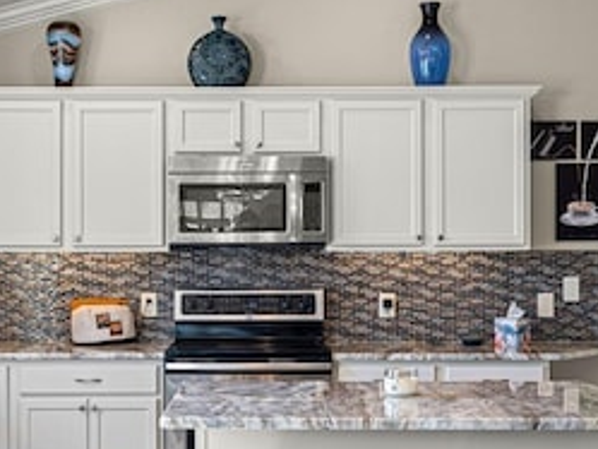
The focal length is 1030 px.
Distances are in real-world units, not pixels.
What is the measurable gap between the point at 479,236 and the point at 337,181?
754mm

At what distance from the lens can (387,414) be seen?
2.71 m

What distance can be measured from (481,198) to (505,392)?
2.12 meters

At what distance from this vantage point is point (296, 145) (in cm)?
516

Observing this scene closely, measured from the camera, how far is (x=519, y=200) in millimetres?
5184

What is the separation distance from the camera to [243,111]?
516 centimetres

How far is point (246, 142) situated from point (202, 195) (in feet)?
1.13

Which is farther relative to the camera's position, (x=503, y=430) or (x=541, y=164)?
(x=541, y=164)

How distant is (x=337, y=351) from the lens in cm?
493

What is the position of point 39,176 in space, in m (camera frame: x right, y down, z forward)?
(-1.30, -0.24, 5.13)

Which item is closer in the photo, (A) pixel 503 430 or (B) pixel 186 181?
(A) pixel 503 430

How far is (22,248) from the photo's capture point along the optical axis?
5.12m

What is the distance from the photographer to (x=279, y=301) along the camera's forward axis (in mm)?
5281

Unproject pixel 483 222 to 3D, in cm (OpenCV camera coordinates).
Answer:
(91, -1, 518)

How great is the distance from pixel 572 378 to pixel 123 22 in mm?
2940

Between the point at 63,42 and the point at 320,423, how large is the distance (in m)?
3.26

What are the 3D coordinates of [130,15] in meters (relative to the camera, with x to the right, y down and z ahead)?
(-0.89, -1.10, 5.46)

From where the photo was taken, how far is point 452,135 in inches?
204

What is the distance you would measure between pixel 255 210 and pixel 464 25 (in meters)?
1.50

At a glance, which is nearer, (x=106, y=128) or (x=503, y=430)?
(x=503, y=430)

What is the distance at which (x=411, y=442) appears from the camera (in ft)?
9.48
